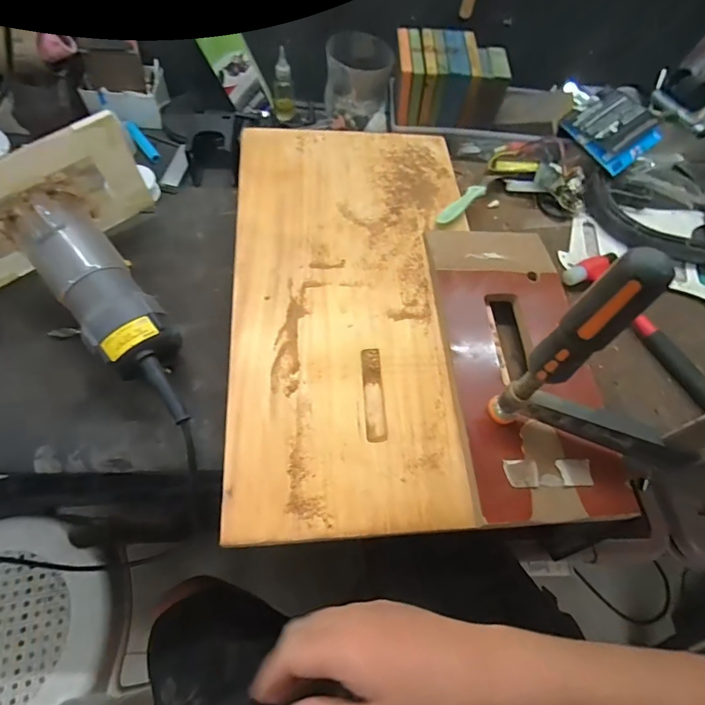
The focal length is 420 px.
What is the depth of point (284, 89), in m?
0.62
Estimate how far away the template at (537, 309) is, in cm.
44.8
